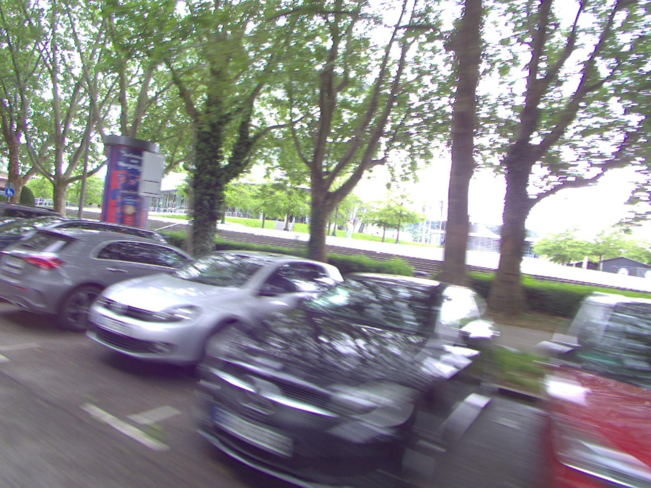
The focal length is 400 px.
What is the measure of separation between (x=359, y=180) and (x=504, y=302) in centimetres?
757

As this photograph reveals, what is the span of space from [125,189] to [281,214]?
37074 millimetres

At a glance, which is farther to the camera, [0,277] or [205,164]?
[205,164]

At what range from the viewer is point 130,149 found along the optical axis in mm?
11845

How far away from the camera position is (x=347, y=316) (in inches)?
195

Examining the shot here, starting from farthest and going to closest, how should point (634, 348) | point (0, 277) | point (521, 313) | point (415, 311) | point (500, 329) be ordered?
point (521, 313), point (500, 329), point (0, 277), point (415, 311), point (634, 348)

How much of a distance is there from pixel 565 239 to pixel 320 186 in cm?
6725

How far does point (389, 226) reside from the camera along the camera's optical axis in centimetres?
5426

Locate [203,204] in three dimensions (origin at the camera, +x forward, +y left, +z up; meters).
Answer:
(19.68, 5.97, 1.86)

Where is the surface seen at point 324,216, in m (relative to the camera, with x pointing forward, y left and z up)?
(16.42, 0.02, 1.10)

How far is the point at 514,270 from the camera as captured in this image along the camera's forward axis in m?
12.6

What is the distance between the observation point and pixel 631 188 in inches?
572

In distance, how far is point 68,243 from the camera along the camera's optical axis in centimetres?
568

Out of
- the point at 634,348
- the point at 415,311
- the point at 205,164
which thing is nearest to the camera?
the point at 634,348

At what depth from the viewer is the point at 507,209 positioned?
12.8 metres

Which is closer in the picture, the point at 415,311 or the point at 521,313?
the point at 415,311

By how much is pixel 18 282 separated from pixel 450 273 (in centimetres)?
636

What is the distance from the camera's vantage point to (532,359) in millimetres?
7200

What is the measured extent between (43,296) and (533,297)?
13.9 meters

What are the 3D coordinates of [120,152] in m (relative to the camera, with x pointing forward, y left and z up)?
(12.26, 6.24, 2.67)

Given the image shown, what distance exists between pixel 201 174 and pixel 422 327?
1727cm

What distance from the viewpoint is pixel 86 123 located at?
100 feet

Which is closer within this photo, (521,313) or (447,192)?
(447,192)
